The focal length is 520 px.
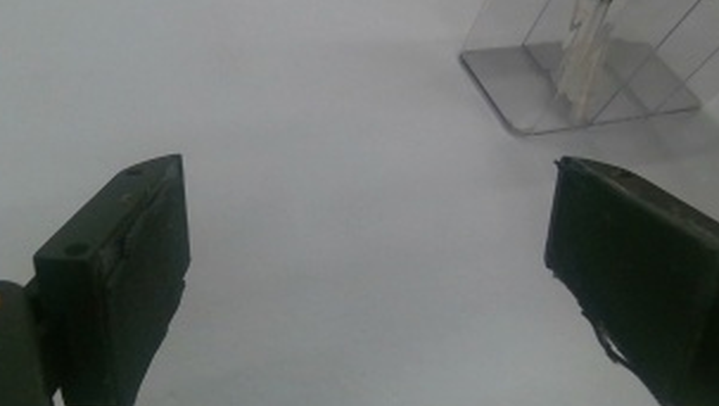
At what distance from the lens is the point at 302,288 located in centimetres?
16.8

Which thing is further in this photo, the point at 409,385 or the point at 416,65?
the point at 416,65

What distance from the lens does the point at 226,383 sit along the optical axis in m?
0.15

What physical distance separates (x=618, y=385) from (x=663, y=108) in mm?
153

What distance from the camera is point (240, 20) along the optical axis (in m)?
0.24

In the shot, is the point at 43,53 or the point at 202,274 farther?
the point at 43,53

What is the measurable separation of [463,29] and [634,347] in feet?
0.73

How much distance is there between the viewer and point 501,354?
0.17m

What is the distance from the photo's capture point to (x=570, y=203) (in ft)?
0.32

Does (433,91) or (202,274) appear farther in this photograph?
(433,91)

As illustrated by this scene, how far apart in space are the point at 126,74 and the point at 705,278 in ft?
0.66

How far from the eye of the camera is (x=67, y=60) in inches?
7.72

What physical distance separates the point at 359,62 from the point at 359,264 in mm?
106

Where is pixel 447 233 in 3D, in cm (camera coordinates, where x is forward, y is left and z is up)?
(19.6, -3.2, -1.1)

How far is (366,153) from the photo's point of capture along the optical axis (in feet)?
0.69

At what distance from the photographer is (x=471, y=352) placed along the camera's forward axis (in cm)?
17.1

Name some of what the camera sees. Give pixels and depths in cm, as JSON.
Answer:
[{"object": "slim white stick", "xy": [592, 27], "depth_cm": 19.6}]

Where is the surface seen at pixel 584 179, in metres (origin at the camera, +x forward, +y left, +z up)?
(0.094, -0.040, 0.004)
